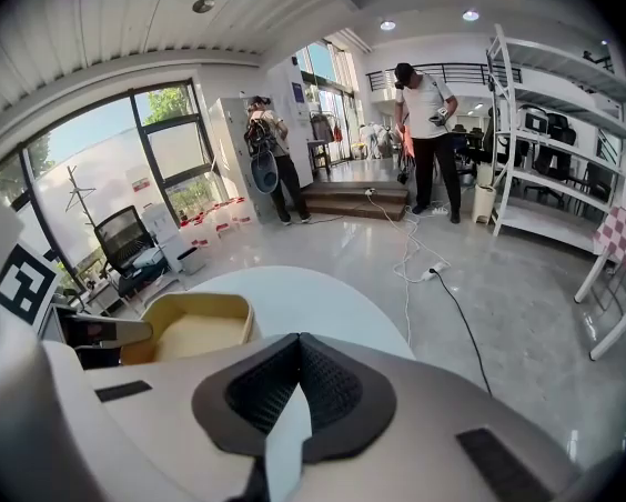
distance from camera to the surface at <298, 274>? 0.31 m
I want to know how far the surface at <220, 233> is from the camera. 2.13 m
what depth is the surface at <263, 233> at 2.13 m
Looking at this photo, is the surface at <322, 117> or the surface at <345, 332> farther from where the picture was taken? the surface at <322, 117>
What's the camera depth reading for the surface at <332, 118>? 3.85 m
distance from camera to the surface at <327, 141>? 3.60 m
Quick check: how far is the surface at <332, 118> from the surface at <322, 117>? 0.70 m
